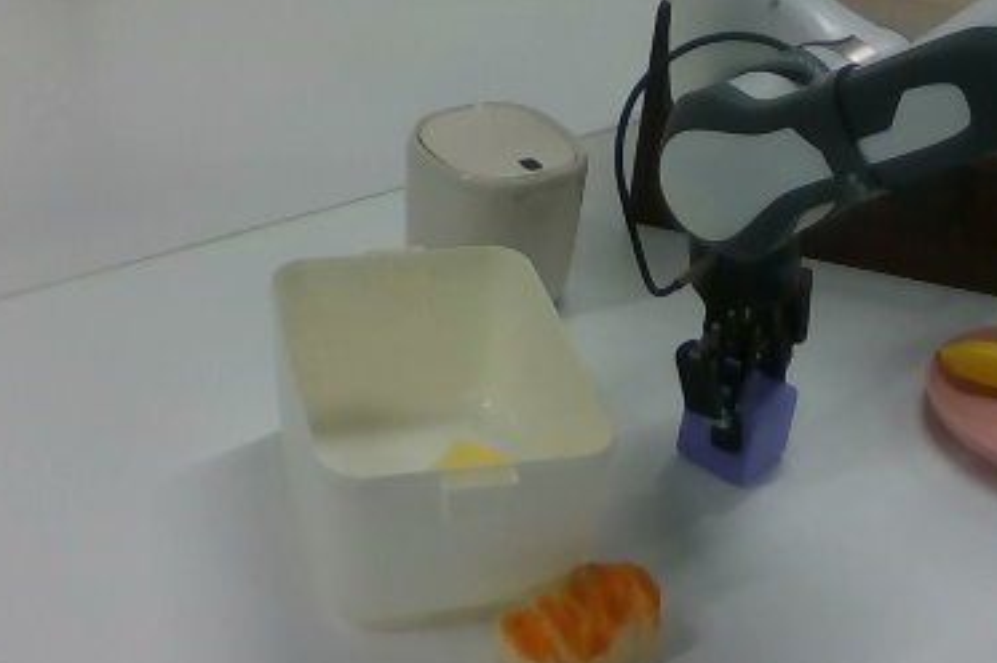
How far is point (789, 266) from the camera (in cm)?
107.4
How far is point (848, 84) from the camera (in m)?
0.813
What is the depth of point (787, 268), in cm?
107.3
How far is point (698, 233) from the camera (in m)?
0.916
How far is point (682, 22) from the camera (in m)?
0.988
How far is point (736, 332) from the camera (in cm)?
109.7
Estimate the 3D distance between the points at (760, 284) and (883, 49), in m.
0.196
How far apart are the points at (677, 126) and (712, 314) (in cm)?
22.0
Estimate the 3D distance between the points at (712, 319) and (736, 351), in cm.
3.0
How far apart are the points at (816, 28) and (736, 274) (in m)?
0.188
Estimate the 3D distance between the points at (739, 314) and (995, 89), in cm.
36.1
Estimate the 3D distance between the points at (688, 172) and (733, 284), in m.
0.190
